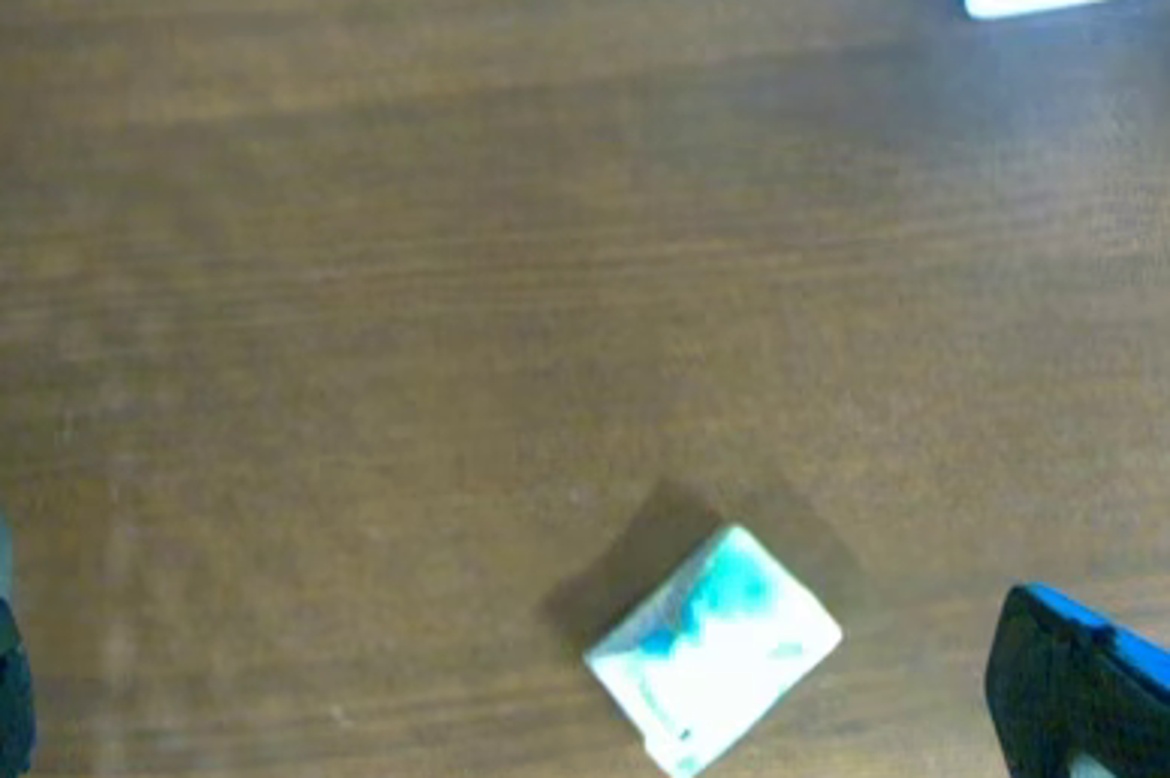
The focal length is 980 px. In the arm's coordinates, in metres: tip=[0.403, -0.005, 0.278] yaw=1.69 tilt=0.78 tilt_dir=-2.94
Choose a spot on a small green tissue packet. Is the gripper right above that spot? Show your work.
Small green tissue packet: at (731, 631)
Where the gripper would land: (569, 629)
Offset right in the image ≈ 0.055 m
Offset up in the image ≈ 0.000 m
Image right, in the arm's axes = (cos(yaw), sin(yaw)) = (cos(1.69), sin(1.69)) = (-0.119, 0.993)
Image up, in the arm's axes = (-sin(yaw), cos(yaw)) = (-0.993, -0.119)
Move = offset right × image right + offset up × image up = 0.055 × (-0.119, 0.993) + 0.000 × (-0.993, -0.119) = (-0.007, 0.055) m
New position = tip + move = (0.403, -0.005) + (-0.007, 0.055) = (0.396, 0.050) m
Length of the move = √((-0.007)² + 0.055²) = 0.055 m
Lined up (within 0.02 m)? 0.055 ≥ 0.02, so no
